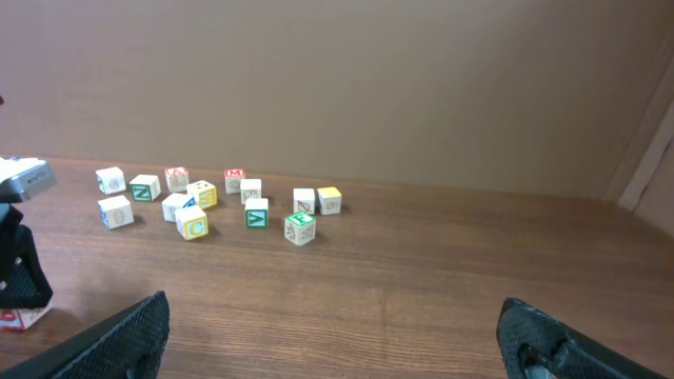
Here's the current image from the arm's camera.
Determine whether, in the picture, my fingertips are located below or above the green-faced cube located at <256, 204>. below
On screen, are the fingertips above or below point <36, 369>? above
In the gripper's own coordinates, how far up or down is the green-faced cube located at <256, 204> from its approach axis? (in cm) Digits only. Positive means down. 14.4
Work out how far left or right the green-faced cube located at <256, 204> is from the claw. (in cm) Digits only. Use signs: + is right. -10.8
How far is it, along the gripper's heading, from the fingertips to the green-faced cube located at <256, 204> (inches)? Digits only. 13.6
